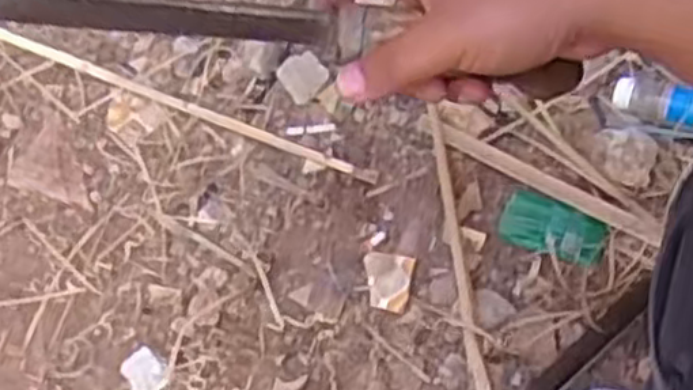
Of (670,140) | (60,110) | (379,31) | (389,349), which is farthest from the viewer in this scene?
(60,110)

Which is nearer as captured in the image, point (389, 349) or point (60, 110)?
point (389, 349)

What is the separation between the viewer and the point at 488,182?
95.6 centimetres

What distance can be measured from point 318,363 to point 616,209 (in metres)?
0.321

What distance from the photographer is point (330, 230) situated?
95.9 centimetres

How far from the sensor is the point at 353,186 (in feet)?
3.229

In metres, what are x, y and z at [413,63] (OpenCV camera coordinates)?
(0.031, -0.060, 0.440)

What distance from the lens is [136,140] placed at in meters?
1.054

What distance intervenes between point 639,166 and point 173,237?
1.526ft

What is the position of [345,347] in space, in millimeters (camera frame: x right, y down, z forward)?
(0, 137, 882)

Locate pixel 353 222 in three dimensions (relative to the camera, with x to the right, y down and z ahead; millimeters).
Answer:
(8, 27, 959)

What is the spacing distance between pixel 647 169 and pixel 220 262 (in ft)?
1.407

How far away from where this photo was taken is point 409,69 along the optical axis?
0.441m

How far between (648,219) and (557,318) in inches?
5.86

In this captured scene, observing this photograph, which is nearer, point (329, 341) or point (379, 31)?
point (379, 31)

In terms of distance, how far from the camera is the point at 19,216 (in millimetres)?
1032

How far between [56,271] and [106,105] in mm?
204

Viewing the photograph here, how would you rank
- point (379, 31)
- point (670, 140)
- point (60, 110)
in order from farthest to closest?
point (60, 110) > point (670, 140) > point (379, 31)

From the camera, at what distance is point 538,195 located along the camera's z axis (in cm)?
94.6

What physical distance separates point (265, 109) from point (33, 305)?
30.3cm

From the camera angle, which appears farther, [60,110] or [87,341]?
[60,110]

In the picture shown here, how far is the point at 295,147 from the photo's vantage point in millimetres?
1024

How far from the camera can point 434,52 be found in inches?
17.13
